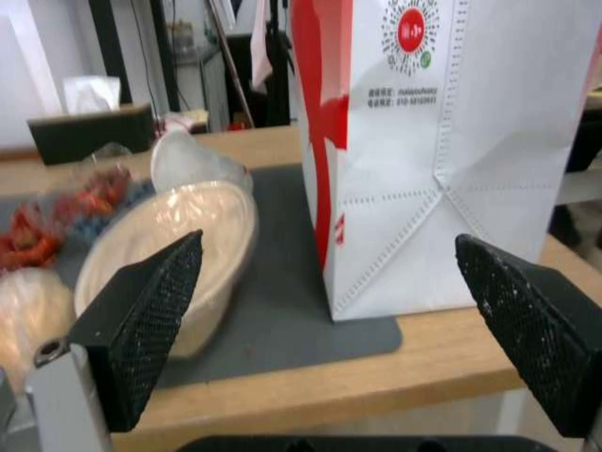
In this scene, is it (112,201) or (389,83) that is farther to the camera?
(112,201)

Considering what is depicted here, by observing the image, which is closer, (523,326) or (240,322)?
(523,326)

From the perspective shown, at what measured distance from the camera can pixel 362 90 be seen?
225 millimetres

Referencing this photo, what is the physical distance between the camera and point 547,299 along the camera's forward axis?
0.259 feet

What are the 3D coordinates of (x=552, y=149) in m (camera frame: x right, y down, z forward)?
(0.208, -0.047, 0.249)

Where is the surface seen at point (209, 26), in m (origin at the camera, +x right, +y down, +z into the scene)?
(-0.735, -1.193, 2.415)

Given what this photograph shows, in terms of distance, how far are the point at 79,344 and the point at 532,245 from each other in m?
0.337

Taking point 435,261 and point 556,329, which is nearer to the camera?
point 556,329

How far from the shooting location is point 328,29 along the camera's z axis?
231mm

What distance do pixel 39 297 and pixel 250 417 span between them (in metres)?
0.211

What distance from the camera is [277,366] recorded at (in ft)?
0.876

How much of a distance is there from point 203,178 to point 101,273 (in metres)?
0.190

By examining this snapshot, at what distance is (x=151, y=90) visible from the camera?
1.175 metres

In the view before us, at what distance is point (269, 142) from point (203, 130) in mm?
692

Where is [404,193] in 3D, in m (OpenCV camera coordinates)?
(0.087, -0.020, 0.257)

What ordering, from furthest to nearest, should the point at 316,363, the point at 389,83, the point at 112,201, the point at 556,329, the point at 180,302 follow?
the point at 112,201 → the point at 316,363 → the point at 389,83 → the point at 180,302 → the point at 556,329

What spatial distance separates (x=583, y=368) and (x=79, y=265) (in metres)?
0.487

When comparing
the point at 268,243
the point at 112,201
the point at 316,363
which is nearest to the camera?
the point at 316,363

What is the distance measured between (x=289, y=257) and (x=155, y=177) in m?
0.241

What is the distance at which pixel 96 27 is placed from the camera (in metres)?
0.822

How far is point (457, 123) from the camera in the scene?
0.243m

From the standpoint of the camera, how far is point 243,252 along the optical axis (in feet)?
0.911

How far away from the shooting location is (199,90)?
1.772 meters
